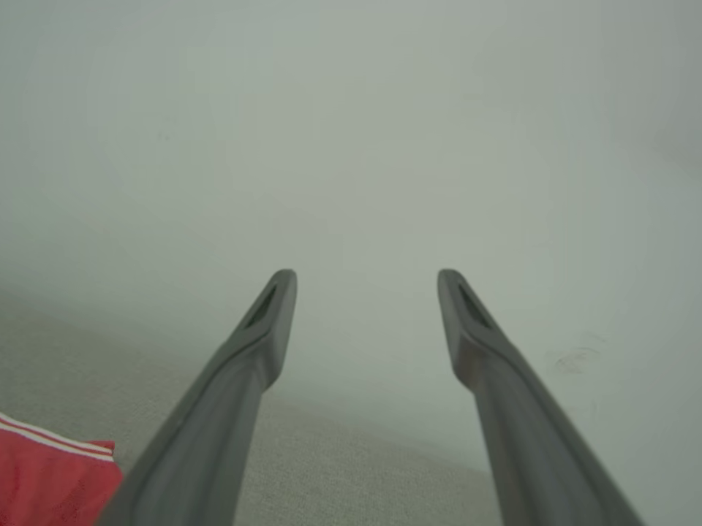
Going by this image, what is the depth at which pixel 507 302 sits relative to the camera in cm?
55.3

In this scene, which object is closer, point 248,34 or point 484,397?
point 484,397

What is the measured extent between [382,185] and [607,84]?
352 millimetres

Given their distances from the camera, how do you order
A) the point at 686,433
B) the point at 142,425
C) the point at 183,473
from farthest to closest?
the point at 686,433 > the point at 142,425 > the point at 183,473

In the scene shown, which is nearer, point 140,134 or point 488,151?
point 488,151

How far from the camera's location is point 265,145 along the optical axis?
0.56 m

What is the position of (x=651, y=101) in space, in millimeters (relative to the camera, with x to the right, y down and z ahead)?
(430, -232, 476)

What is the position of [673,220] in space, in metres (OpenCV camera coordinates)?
(0.481, -0.063, 0.500)

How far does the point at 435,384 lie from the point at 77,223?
0.68 metres

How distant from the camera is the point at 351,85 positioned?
1.732 ft

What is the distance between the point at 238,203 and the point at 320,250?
0.503 feet

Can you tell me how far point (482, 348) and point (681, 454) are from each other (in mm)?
781

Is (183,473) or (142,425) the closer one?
(183,473)

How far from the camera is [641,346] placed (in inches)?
21.16

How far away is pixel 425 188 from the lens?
0.54 metres

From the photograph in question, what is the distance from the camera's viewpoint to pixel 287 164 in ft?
1.84

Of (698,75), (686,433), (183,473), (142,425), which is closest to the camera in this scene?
(183,473)

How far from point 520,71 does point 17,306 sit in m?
0.76

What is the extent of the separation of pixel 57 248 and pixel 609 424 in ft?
3.29

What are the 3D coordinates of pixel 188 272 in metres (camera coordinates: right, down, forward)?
(-0.276, 0.017, 0.615)

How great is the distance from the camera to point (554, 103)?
0.49 metres

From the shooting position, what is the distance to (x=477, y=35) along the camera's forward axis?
0.49 metres

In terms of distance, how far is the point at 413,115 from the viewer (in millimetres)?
523
